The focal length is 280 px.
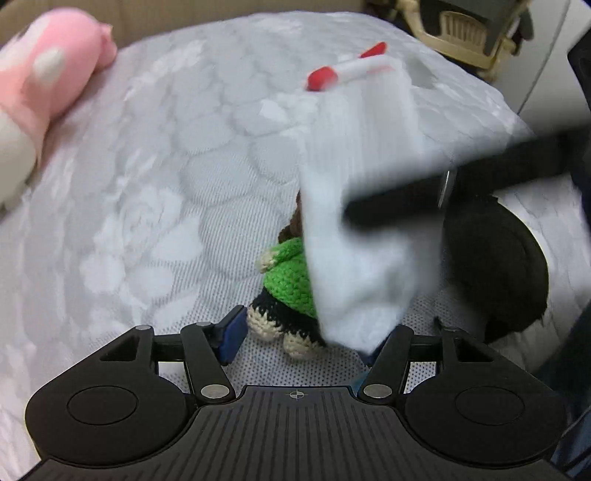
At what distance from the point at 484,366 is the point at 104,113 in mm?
482

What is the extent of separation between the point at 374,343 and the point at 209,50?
0.537 m

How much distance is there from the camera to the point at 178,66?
37.3cm

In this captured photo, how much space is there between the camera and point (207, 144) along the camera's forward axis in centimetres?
27.1

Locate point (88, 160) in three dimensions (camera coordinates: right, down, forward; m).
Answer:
(-0.256, -0.104, 0.257)

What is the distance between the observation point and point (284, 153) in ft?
0.876

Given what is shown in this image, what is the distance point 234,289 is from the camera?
0.198m

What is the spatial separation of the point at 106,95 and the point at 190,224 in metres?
0.347

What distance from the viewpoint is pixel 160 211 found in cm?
22.6

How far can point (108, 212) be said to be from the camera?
22.2cm

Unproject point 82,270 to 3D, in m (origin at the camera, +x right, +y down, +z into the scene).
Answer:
(-0.190, 0.023, 0.192)

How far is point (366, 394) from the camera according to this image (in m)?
0.058

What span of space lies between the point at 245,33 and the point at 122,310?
22.66 inches

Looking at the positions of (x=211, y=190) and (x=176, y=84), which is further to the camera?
(x=176, y=84)

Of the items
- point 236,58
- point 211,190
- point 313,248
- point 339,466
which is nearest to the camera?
point 339,466

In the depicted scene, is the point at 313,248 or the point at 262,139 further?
the point at 262,139

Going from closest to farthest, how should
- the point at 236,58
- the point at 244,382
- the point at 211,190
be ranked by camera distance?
the point at 244,382 → the point at 211,190 → the point at 236,58

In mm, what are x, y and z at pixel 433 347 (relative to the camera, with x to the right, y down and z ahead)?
(50, 38, 88)

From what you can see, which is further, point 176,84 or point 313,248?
point 176,84

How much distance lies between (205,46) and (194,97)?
0.723 ft

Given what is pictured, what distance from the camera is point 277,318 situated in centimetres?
14.1

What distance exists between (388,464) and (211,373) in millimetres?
52

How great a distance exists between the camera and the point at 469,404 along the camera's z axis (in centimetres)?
4.9
